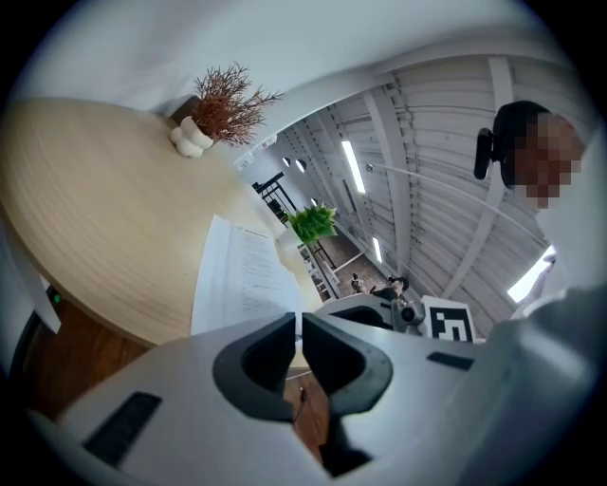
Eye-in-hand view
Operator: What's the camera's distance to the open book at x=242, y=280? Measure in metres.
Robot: Looks like 0.22 m.
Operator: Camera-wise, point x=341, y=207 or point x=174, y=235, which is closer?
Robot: The closer one is point x=174, y=235.
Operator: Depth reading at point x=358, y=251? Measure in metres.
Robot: 4.37 m or so.
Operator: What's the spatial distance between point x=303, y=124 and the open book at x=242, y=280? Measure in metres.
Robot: approx 5.50 m
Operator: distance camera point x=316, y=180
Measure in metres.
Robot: Close to 4.95 m.
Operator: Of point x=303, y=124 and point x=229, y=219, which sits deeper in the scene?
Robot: It would be point x=303, y=124.
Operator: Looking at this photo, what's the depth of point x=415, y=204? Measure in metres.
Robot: 2.36 m, roughly.
